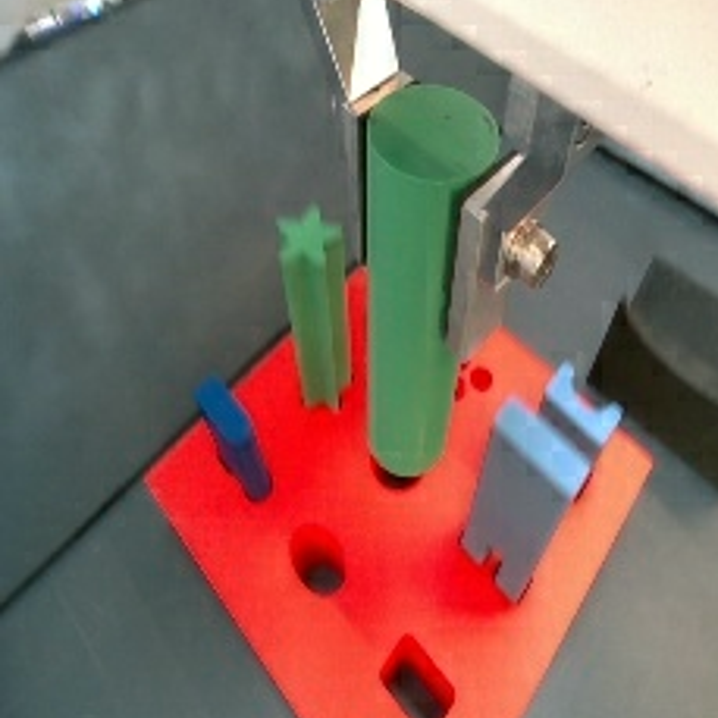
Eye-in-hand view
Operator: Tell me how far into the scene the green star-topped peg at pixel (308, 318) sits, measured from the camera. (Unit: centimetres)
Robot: 28.1 centimetres.
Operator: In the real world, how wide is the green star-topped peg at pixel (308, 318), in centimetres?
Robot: 3.3 centimetres.
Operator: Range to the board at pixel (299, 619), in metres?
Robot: 0.267 metres.
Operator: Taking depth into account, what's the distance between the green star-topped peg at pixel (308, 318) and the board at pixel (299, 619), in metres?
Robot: 0.125 metres.
